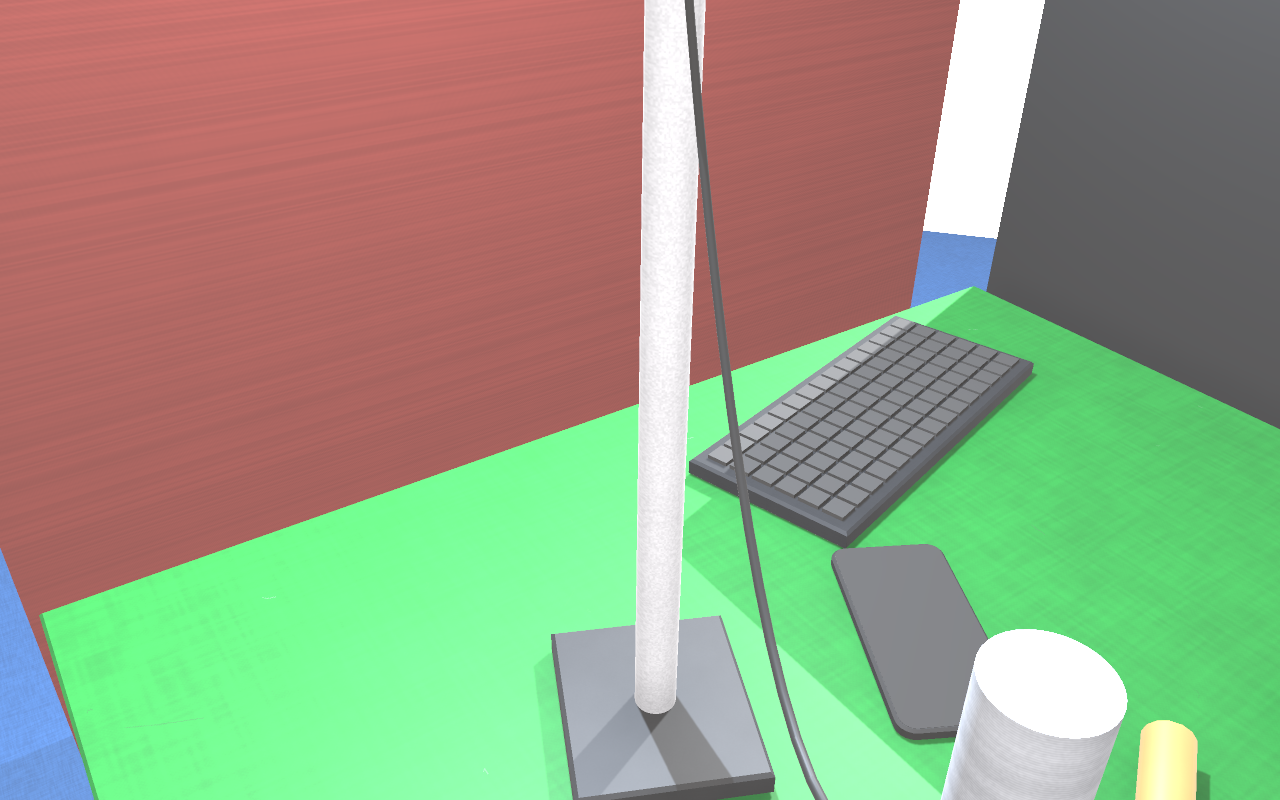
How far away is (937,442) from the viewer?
78.8 cm

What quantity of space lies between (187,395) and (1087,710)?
2.230 ft

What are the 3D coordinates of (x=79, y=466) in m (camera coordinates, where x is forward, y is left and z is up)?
(0.703, 0.368, -0.044)

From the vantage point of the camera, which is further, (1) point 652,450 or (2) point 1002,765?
(1) point 652,450

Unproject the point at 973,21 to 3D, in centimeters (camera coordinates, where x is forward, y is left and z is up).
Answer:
(294.4, -91.6, 103.9)

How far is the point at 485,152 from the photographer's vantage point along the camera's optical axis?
0.771 m

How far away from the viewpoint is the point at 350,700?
590 millimetres

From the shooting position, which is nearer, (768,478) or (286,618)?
(286,618)

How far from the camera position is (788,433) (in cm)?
79.1

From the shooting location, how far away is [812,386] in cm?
85.2

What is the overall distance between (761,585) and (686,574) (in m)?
0.355

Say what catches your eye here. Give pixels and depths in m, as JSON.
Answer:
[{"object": "keyboard", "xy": [864, 427], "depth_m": 0.799}]

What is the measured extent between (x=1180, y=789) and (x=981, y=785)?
1.397ft

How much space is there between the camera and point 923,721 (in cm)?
57.2

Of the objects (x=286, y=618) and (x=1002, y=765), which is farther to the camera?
(x=286, y=618)

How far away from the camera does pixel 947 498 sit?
75.4 centimetres

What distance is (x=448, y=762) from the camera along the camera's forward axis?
1.821 feet

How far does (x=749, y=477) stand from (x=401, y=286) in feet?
0.941
